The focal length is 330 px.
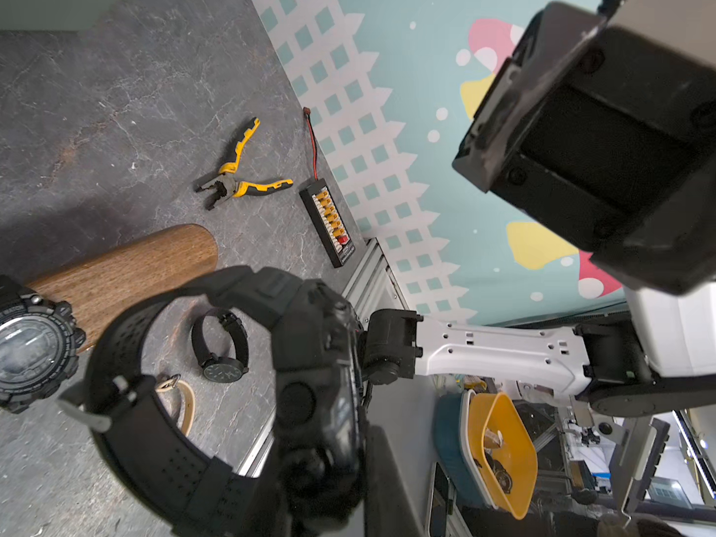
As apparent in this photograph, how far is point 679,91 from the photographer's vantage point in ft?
0.41

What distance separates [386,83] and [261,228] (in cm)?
35.0

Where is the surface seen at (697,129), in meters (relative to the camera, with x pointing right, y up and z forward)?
(0.118, 0.046, 0.127)

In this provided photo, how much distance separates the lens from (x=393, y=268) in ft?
2.58

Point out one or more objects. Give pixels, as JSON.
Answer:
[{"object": "perforated rubber strap", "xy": [183, 467]}]

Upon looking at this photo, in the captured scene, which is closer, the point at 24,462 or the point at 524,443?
the point at 24,462

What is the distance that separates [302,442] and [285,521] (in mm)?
14

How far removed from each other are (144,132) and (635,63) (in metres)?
0.39

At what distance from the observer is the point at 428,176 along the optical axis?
65.6cm

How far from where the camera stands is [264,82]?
53.5 cm

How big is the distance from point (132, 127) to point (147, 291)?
0.20 m

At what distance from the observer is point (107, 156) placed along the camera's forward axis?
295mm

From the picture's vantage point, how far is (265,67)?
21.58 inches

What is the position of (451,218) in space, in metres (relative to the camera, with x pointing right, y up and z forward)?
(0.184, 0.094, 0.684)

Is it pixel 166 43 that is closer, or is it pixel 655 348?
pixel 655 348

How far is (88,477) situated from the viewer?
0.24 m

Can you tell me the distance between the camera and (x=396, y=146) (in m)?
0.65

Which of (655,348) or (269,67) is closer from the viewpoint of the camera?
(655,348)
